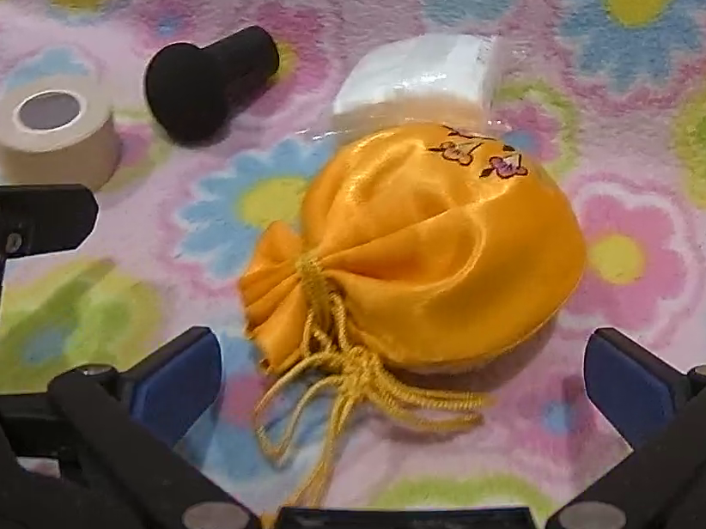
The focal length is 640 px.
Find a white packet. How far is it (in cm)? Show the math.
Pixel: (416, 86)
Endpoints: (338, 90), (497, 78)
Size in pixels = √((497 − 338)² + (90 − 78)²) = 159 px
Actual size ≈ 5.2 cm
Depth = focal length × actual size / size in pixels = 640 × 5.2 / 159 = 20.9 cm
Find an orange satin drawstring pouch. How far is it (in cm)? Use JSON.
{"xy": [426, 248], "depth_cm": 14.5}
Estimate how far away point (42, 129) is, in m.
0.202
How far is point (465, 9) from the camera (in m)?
0.246
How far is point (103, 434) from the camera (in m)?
0.069
